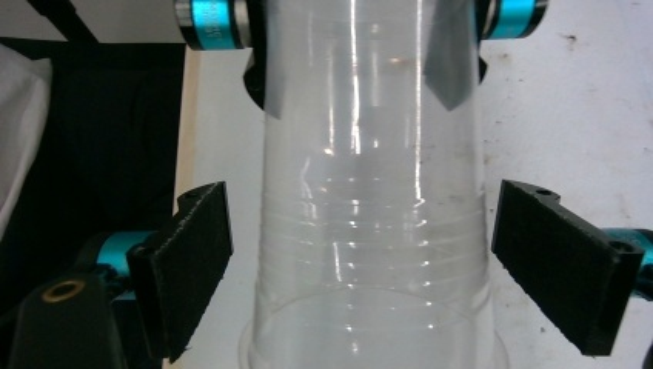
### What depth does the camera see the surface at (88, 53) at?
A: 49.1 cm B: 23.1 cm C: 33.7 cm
C

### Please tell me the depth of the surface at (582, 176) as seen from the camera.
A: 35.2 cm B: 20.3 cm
B

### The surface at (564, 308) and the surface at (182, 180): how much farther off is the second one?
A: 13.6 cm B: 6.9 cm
A

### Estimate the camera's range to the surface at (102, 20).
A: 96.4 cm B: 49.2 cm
A

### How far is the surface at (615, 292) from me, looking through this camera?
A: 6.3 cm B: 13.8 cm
A

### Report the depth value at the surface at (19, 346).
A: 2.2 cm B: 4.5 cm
B

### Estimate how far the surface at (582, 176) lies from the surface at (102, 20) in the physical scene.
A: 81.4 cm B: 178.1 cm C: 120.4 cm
C

